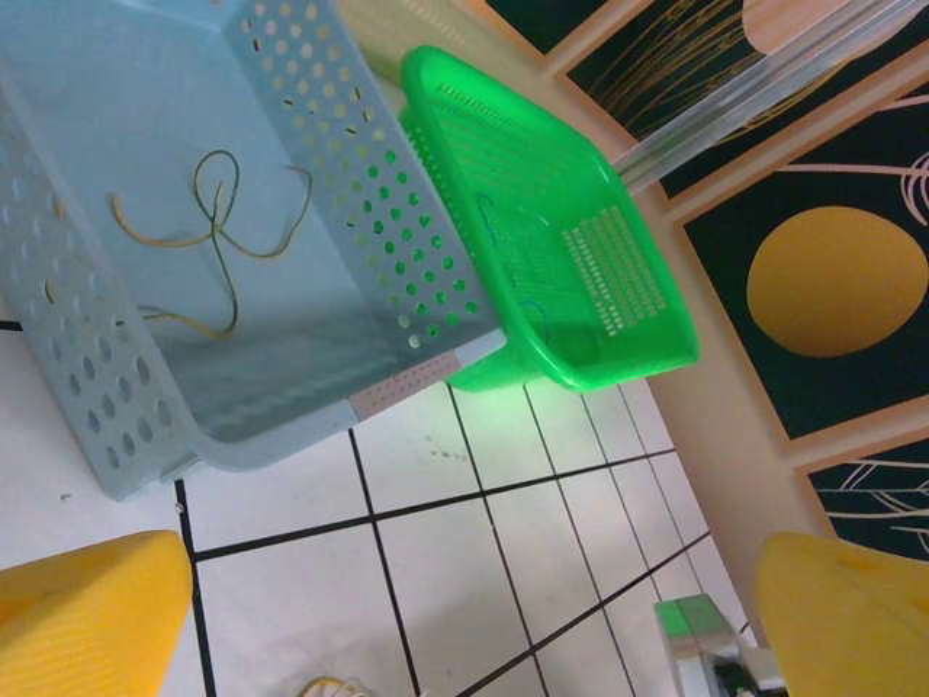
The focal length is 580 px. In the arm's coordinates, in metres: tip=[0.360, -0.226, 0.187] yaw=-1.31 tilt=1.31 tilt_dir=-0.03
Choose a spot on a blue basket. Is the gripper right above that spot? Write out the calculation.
Blue basket: pixel (363, 189)
Spot straight below the gripper: below the image
Offset right in the image ≈ 0.036 m
Offset up in the image ≈ 0.277 m
Image right, in the arm's axes = (cos(yaw), sin(yaw)) = (cos(-1.31), sin(-1.31)) = (0.258, -0.966)
Image up, in the arm's axes = (-sin(yaw), cos(yaw)) = (0.966, 0.258)
Move = offset right · image right + offset up · image up = 0.036 · (0.258, -0.966) + 0.277 · (0.966, 0.258) = (0.277, 0.037) m
New position = tip + move = (0.360, -0.226) + (0.277, 0.037) = (0.637, -0.189) m
Distance to move = √(0.277² + 0.037²) = 0.279 m
Lined up (within 0.02 m)? 0.279 ≥ 0.02, so no
